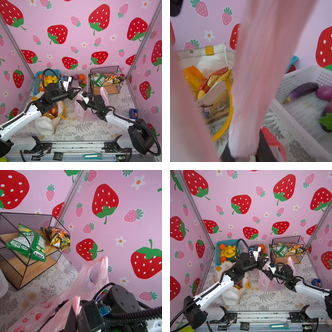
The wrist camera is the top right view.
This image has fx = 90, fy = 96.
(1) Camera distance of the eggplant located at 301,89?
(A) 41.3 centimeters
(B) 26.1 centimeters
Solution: A
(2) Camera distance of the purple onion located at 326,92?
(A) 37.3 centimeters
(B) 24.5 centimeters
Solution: A
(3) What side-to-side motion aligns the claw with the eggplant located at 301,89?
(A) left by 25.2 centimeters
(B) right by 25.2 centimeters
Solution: B
